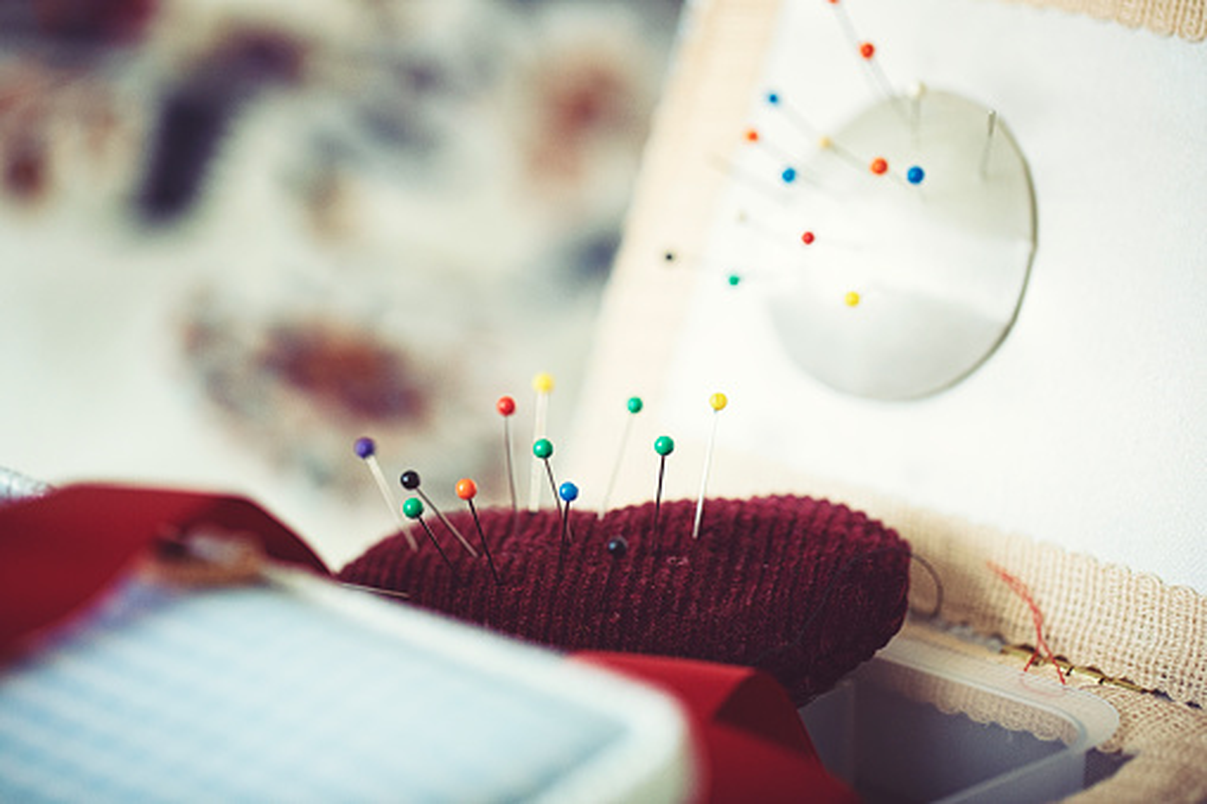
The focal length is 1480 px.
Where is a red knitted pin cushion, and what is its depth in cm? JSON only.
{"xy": [672, 586], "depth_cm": 28.9}
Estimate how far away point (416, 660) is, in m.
0.22
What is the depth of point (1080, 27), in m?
0.33
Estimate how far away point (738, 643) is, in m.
0.28
